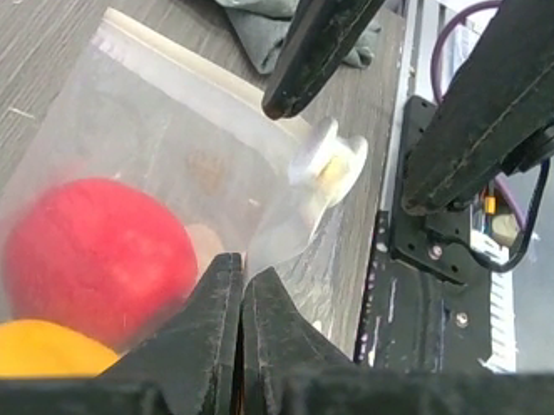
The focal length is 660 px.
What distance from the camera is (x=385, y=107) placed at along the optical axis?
61.7cm

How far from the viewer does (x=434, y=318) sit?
48.8 centimetres

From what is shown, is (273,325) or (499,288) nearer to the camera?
(273,325)

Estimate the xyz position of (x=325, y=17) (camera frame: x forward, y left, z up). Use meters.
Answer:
(0.109, -0.008, 0.032)

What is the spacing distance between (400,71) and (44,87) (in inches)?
14.34

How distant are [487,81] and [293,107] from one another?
1.37 inches

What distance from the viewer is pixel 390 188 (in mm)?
554

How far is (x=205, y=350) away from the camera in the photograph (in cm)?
9.0

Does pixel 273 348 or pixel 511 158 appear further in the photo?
pixel 511 158

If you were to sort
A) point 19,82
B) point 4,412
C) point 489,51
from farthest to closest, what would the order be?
point 19,82 → point 489,51 → point 4,412

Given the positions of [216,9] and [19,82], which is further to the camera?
[216,9]

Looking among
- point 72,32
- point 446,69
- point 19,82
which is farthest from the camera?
point 446,69

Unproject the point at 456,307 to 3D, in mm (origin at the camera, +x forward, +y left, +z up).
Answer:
(504, -135, -75)

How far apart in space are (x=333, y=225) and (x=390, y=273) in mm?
56

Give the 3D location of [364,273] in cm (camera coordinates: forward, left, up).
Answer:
(48.6, -6.3, -4.8)

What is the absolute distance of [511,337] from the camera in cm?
51.5

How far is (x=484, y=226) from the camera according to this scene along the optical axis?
1.915 ft

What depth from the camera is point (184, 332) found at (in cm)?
9.7

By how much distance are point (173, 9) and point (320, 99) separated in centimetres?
15.0

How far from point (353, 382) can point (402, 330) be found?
1.475 ft

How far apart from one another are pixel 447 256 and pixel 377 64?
0.737 feet

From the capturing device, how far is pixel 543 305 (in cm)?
55.5

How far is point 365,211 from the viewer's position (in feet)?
1.72
